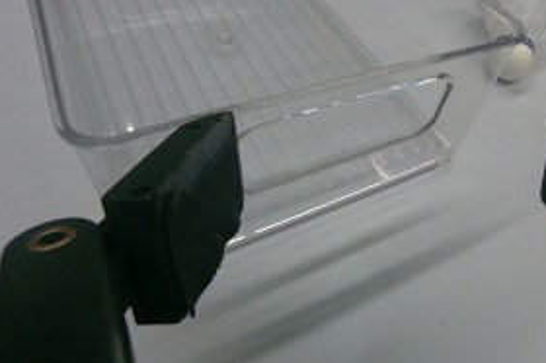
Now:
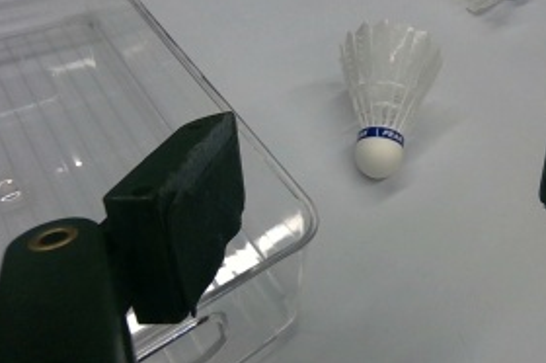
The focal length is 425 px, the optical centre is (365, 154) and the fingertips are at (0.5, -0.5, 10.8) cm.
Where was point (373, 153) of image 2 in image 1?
[510, 55]
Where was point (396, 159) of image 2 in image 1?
[528, 64]
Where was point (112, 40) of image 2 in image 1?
out of view
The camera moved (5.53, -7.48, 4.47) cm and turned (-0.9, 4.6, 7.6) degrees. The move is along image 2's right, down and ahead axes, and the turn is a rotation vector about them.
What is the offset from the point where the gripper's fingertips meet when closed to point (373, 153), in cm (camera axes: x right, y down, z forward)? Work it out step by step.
Match in image 1: (510, 55)
Lens distortion: small
With the camera's turn undone = (510, 55) rotated by (0.9, -4.6, -7.6) degrees = (459, 34)
Parallax in y = 34 − 153 = -119 px
Pixels from centre = 34 − 154 = -120 px
Depth = (focal length × move down − pixels from centre × move ahead) ÷ parallax = (425 × (-7.48) − (-120) × 4.47) ÷ (-119) = (-3179 − (-536.4)) ÷ (-119) = -2642.6 ÷ (-119) = 22.2 cm
Right of the camera = (x − centre x) × depth ÷ focal length = (373 − 365) × 22.2 ÷ 425 = 0.4 cm
Down from the camera = (y − centre y) × depth ÷ focal length = (153 − 154) × 22.2 ÷ 425 = -0.1 cm
From the fingertips = (right, down, depth) − fingertips = (0.4, -0.1, 22.2) − (0.5, -0.5, 10.8) = (-0.1, 0.4, 11.4) cm
Between the fingers? no
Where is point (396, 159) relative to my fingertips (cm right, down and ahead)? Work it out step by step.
Match in image 1: (528, 64)
Lens distortion: small
With the camera's turn undone = (528, 64) rotated by (0.9, -4.6, -7.6) degrees = (477, 41)
Parallax in y = 41 − 159 = -118 px
Pixels from centre = 41 − 154 = -113 px
Depth = (focal length × move down − pixels from centre × move ahead) ÷ parallax = (425 × (-7.48) − (-113) × 4.47) ÷ (-118) = (-3179 − (-505.11)) ÷ (-118) = -2673.89 ÷ (-118) = 22.7 cm
Right of the camera = (x − centre x) × depth ÷ focal length = (396 − 365) × 22.7 ÷ 425 = 1.7 cm
Down from the camera = (y − centre y) × depth ÷ focal length = (159 − 154) × 22.7 ÷ 425 = 0.3 cm
From the fingertips = (right, down, depth) − fingertips = (1.7, 0.3, 22.7) − (0.5, -0.5, 10.8) = (1.2, 0.8, 11.9) cm
Between the fingers? no
